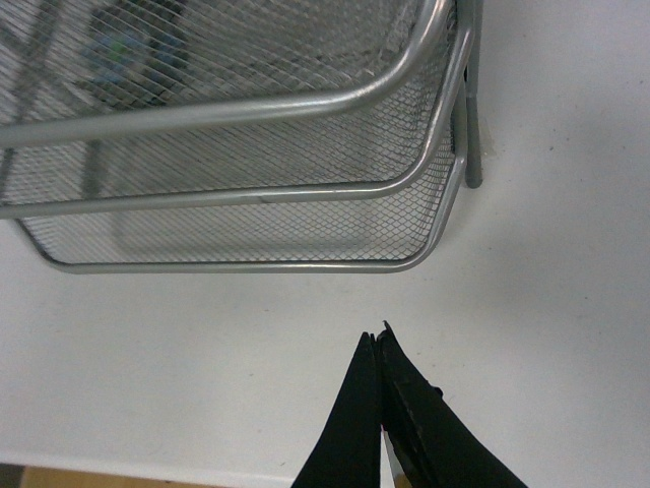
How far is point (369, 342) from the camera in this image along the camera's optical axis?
0.306ft

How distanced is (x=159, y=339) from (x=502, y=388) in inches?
7.81

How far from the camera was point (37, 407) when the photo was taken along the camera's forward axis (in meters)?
0.261

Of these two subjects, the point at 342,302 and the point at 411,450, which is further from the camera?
the point at 342,302

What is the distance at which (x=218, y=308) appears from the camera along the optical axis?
24.5 centimetres

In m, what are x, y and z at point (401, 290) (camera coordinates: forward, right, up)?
(0.223, 0.042, -0.023)

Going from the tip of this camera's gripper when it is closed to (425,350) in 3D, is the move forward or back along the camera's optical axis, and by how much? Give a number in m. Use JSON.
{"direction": "forward", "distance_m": 0.114}

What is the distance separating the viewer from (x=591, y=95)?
0.226 meters

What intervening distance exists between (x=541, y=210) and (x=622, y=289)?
0.179 ft

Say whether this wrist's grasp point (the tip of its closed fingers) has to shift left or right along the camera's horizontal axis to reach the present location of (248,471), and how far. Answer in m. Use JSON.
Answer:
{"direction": "left", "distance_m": 0.050}

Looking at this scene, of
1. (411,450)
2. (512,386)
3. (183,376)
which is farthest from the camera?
(183,376)

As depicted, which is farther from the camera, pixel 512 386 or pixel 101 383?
pixel 101 383

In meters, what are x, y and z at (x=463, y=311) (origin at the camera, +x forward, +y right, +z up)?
(0.215, 0.074, -0.033)

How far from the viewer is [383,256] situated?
228 millimetres

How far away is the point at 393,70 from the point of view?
0.112 m

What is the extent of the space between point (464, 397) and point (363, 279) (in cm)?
8.0

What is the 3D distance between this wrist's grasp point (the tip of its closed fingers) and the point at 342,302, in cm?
12.8

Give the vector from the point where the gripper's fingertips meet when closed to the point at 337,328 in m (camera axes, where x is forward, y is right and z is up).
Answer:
(0.126, -0.001, -0.022)

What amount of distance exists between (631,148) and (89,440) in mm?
355

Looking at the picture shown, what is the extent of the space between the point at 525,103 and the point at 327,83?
165 mm

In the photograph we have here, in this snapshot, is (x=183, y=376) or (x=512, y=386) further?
(x=183, y=376)

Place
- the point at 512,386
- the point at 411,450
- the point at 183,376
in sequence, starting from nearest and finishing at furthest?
the point at 411,450 < the point at 512,386 < the point at 183,376

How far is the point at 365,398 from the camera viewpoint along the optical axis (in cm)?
7.5

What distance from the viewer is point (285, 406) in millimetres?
225

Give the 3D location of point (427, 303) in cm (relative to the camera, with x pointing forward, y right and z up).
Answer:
(21.9, 5.5, -3.0)

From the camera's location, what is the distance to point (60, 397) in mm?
258

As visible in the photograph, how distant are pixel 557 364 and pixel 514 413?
1.28 inches
